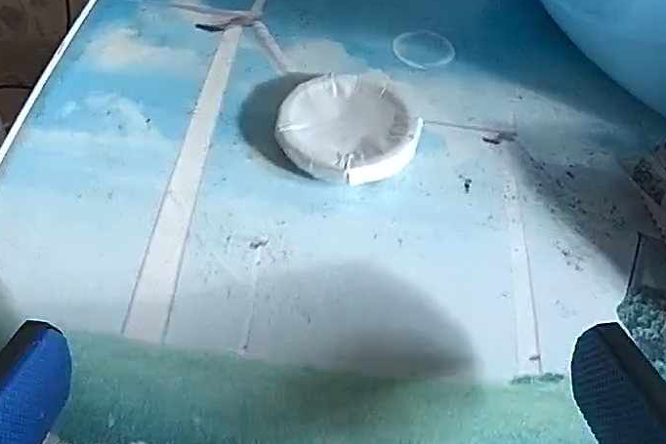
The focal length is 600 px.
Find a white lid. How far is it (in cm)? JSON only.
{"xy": [351, 130], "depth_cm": 15.8}
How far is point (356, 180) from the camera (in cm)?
15.1
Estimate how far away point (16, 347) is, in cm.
9.0
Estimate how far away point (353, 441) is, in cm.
11.1
